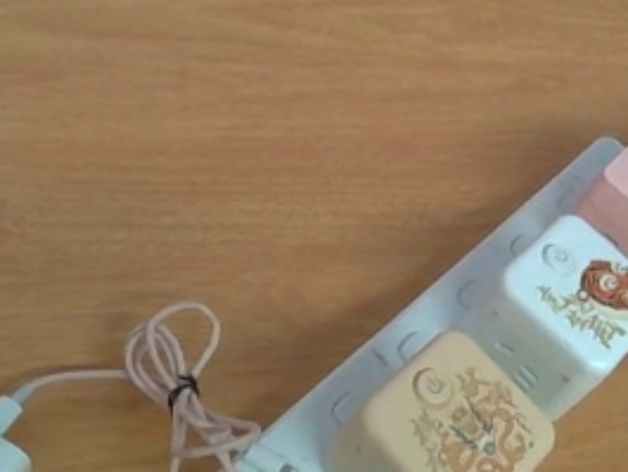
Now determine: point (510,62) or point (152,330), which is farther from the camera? Point (510,62).
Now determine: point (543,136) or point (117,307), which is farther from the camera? Point (543,136).
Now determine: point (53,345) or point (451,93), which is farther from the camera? Point (451,93).
